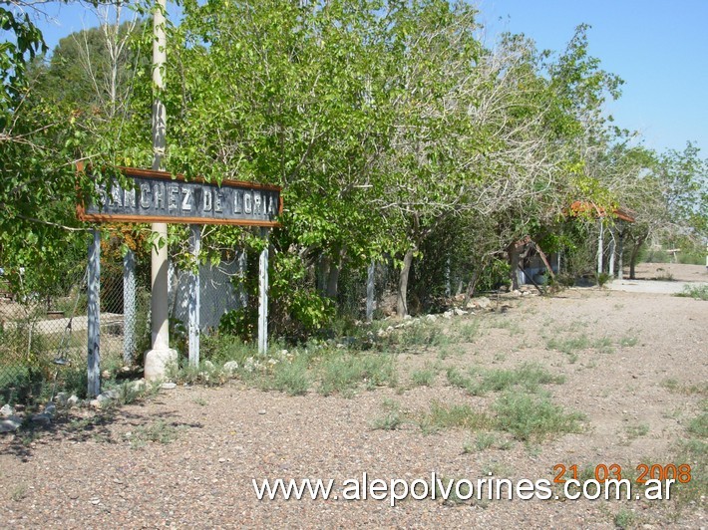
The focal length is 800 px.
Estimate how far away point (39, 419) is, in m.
7.402
